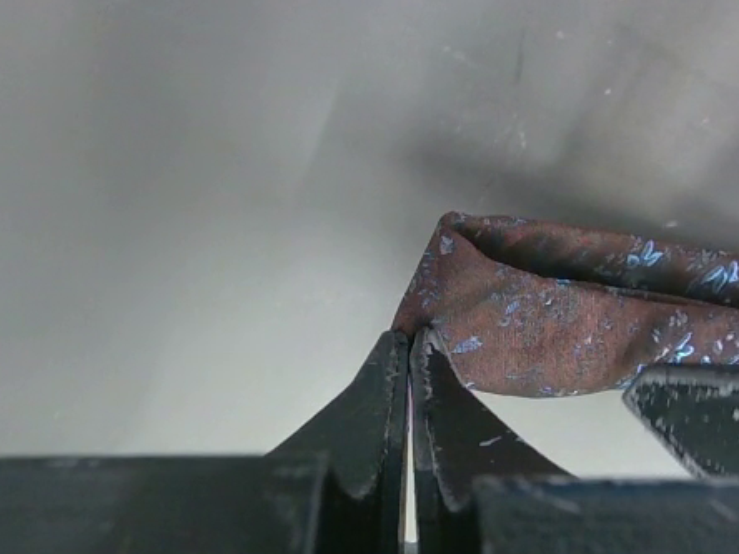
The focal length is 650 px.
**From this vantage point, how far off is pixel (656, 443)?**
It's roughly 9.6 in from the lens.

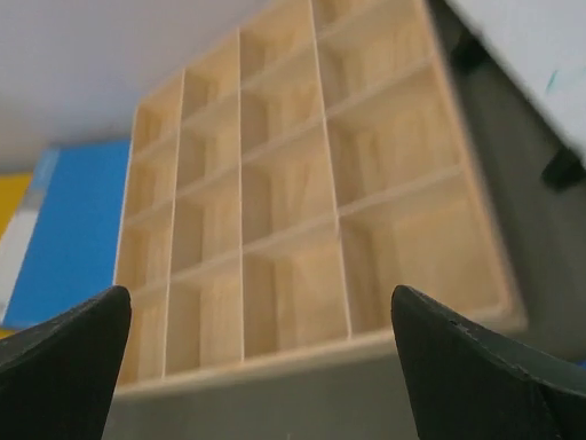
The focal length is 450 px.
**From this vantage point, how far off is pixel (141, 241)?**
It's roughly 23.6 in from the lens.

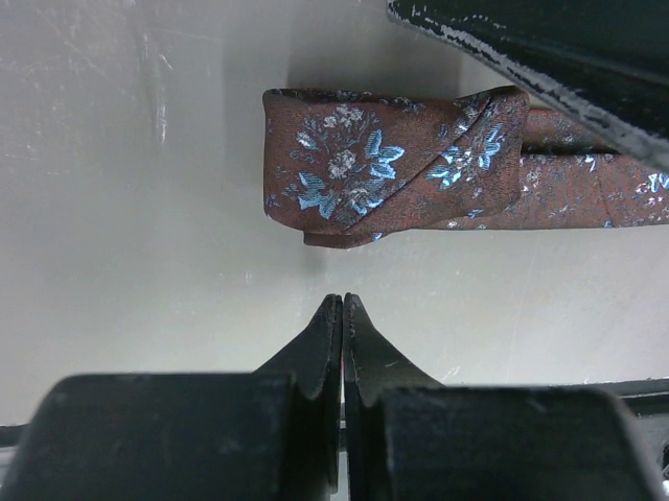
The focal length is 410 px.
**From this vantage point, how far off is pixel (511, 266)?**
It's roughly 7.5 in from the lens.

